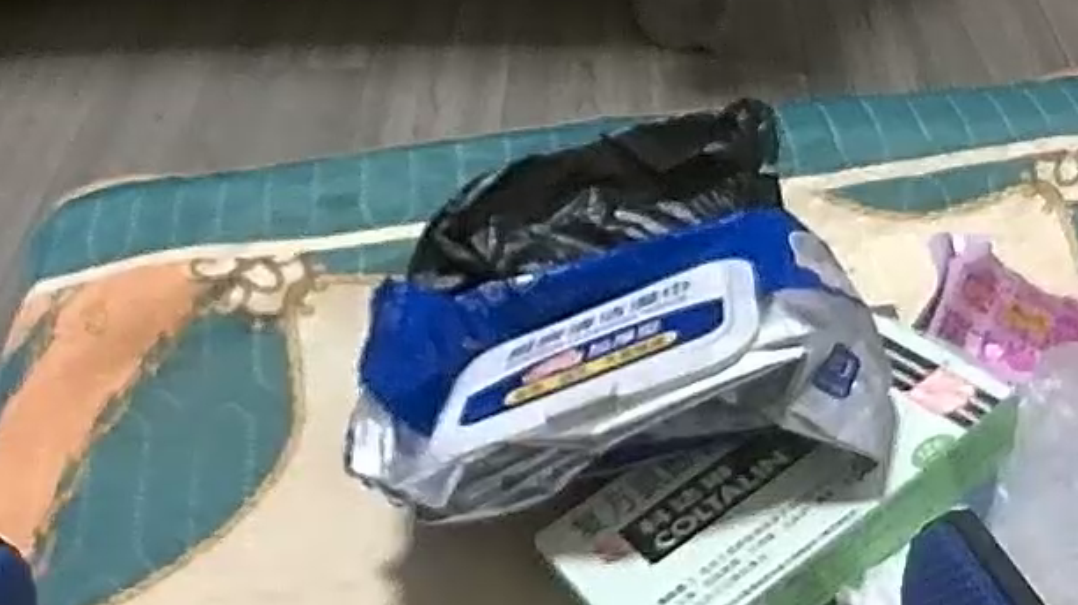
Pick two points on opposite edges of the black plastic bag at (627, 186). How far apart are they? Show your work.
Physical span: about 12.4 cm
Opposite edges: (418, 243), (777, 146)
Span in the image = sqrt((777 - 418)^2 + (243 - 146)^2) = 372 px
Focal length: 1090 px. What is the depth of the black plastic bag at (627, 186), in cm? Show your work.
Distance from the camera = focal length * physical span / span in the image = 1090 * 12.4 / 372 = 36.3 cm
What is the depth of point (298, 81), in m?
0.875
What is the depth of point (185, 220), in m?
0.421
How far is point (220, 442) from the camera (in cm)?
35.6
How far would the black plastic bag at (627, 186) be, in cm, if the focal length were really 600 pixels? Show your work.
Distance from the camera = focal length * physical span / span in the image = 600 * 12.4 / 372 = 20.0 cm
